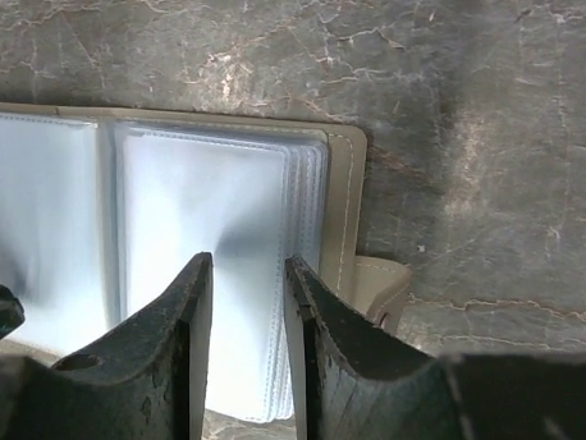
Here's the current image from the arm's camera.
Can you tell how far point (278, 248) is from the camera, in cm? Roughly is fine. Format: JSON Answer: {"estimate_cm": 16}
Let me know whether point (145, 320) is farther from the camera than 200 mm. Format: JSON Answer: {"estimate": false}
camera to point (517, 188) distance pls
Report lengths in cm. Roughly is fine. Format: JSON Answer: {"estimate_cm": 15}
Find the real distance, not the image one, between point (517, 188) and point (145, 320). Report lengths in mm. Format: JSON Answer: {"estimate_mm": 109}
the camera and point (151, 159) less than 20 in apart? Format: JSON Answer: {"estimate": true}
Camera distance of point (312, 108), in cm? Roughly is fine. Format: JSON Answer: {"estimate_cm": 15}
